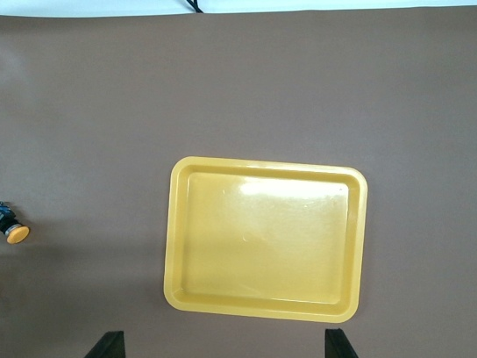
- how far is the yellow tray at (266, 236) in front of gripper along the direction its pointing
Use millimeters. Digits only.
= 433
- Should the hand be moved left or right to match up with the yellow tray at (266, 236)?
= right
